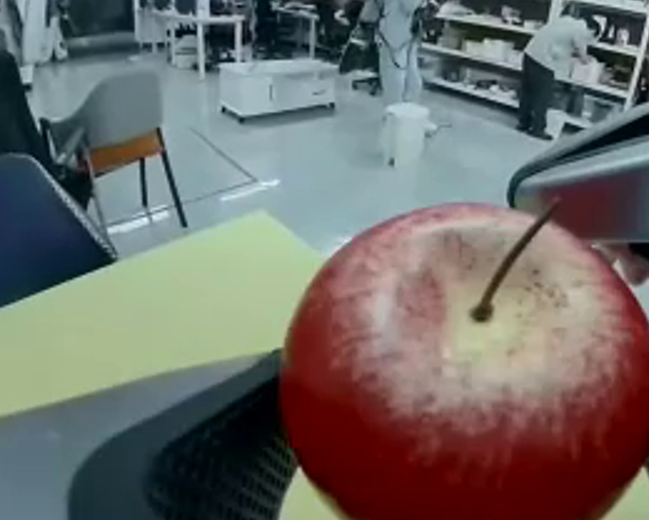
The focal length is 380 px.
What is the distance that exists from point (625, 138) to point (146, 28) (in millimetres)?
7799

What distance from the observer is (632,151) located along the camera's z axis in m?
0.086

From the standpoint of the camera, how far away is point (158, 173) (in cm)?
249.2

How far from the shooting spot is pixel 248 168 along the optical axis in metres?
2.562

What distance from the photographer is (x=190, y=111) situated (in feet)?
11.490

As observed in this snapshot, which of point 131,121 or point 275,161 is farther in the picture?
point 275,161

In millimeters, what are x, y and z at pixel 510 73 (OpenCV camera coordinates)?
(2101, -2170, 3682)

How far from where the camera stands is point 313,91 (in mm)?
3378

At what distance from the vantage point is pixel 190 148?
2.808 metres

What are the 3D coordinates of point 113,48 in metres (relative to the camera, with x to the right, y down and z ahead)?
(-3.846, -3.301, 5.919)

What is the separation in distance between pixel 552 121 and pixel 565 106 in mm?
442

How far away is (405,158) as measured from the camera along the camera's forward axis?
2.545 m

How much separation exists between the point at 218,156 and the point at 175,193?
91.0 cm

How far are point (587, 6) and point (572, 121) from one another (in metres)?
1.293

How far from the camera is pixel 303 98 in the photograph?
336.4 cm

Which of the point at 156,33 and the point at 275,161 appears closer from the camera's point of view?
the point at 275,161

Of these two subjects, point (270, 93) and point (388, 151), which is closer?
point (388, 151)
